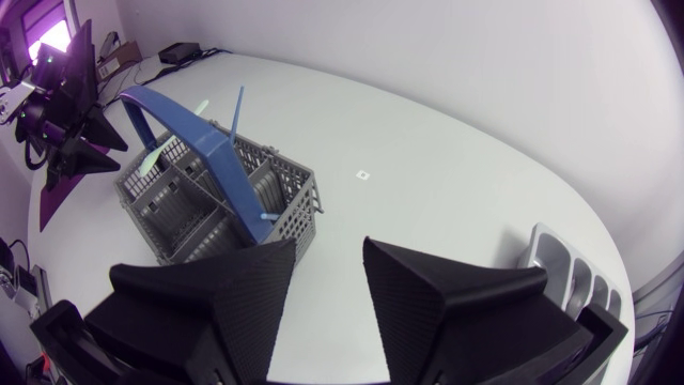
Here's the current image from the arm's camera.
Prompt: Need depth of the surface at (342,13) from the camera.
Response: It's 470 mm away.

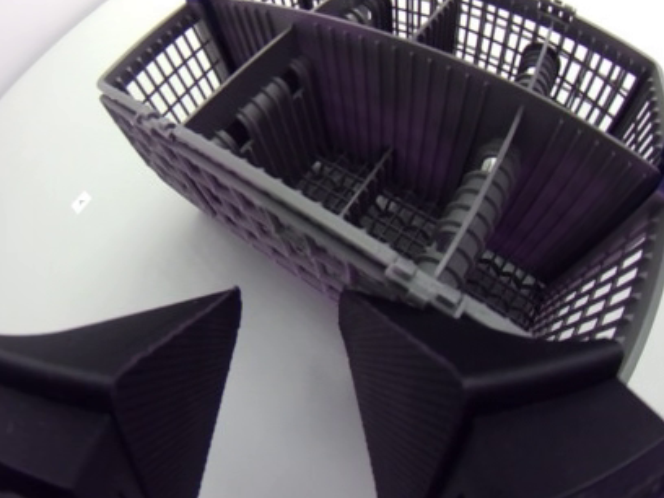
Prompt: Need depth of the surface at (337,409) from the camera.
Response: It's 180 mm away.

